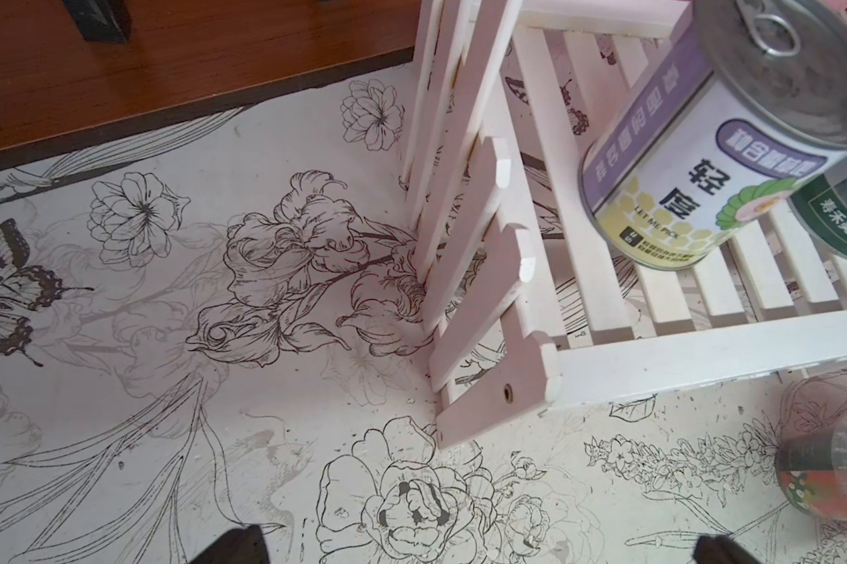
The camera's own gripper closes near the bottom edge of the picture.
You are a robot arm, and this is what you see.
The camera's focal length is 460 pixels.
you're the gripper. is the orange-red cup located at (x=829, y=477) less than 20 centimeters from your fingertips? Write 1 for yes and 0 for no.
0
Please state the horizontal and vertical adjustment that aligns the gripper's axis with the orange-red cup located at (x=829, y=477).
23.0 centimeters right, 14.6 centimeters down
